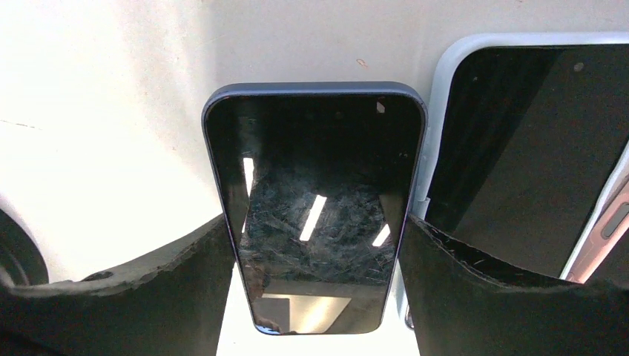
Ranking pixel (433, 213) and pixel (456, 58) by distance from the camera, which comes out farther? -> Pixel (433, 213).
nearer the camera? pixel (412, 68) or pixel (513, 247) -> Pixel (412, 68).
Distance of pixel (612, 234) from the lens? -> 13.9 cm.
What is the depth value of pixel (264, 220)? -> 13.1 cm.
Pixel (170, 134) is how far from the camera? -> 12.9 cm.
